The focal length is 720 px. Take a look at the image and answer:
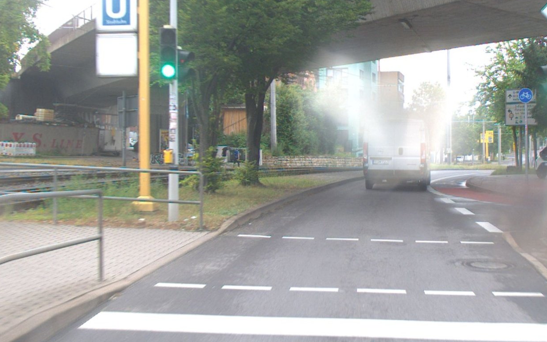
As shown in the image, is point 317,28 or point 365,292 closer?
point 365,292

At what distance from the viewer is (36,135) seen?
6402 cm

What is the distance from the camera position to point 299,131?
75300 millimetres

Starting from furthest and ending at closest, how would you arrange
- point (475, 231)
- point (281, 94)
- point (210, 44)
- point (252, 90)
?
1. point (281, 94)
2. point (252, 90)
3. point (210, 44)
4. point (475, 231)

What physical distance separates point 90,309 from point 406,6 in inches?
936

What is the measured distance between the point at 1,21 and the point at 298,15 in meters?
32.6

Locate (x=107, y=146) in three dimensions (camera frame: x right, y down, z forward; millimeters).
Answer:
(-16228, -2384, 71953)

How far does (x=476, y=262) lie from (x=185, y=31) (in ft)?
24.0

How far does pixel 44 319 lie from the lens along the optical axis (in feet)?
18.9

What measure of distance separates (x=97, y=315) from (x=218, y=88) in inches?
443

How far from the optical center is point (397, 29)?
31.4m

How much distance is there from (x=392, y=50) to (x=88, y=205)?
87.0 ft

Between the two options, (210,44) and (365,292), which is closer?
(365,292)

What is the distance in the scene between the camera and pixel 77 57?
64362 mm

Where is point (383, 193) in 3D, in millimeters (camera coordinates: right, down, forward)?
(3278, 627, 21157)

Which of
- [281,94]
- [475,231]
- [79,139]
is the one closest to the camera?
[475,231]

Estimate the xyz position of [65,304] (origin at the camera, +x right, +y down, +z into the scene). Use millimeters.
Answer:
(-1766, 1082, 6359)

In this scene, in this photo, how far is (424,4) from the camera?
1066 inches

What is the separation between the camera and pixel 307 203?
17447mm

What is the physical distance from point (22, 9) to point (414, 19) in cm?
2394

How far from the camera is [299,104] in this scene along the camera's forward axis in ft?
247

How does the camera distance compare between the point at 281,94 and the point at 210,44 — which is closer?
the point at 210,44

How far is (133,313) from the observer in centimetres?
649
